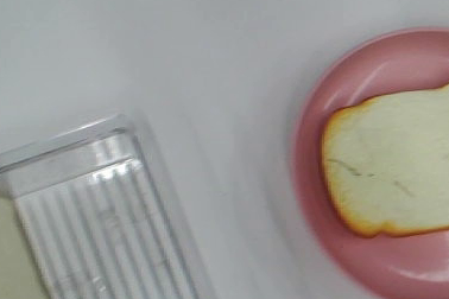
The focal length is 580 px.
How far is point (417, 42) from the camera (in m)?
0.42
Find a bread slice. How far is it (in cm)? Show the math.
Pixel: (418, 161)
Edge pixels: (401, 92), (436, 229)
Span in the image = sqrt((436 - 401)**2 + (229 - 92)**2) = 141 px
True span ~ 10.0 cm
Distance = focal length * true span / span in the image = 580 * 10.0 / 141 = 41.1 cm
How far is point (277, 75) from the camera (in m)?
0.44
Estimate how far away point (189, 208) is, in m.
0.43
